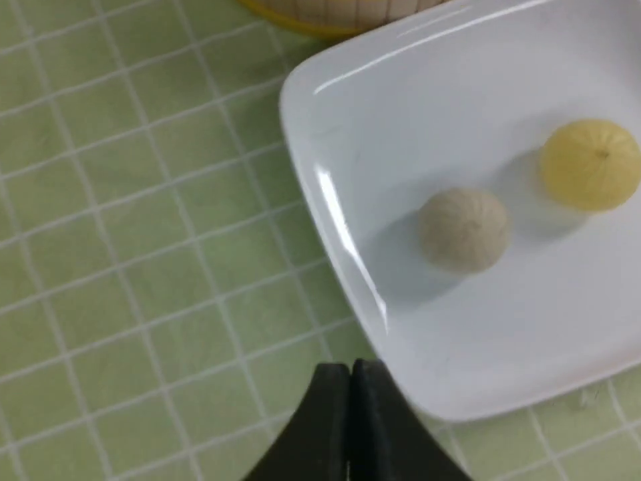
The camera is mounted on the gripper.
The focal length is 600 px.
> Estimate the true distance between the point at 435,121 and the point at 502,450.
0.199 m
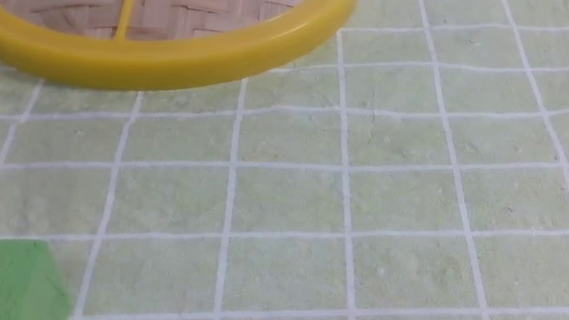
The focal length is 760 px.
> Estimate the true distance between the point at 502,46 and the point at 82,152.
0.216 m
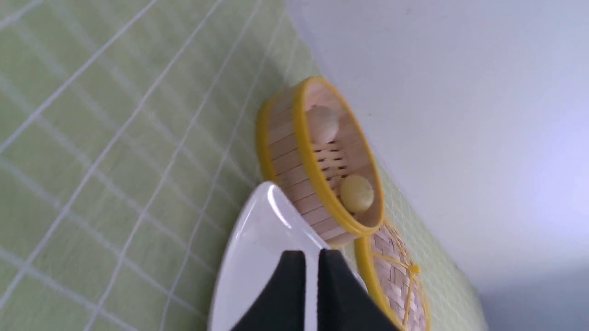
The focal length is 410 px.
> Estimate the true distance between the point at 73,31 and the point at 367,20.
0.519 m
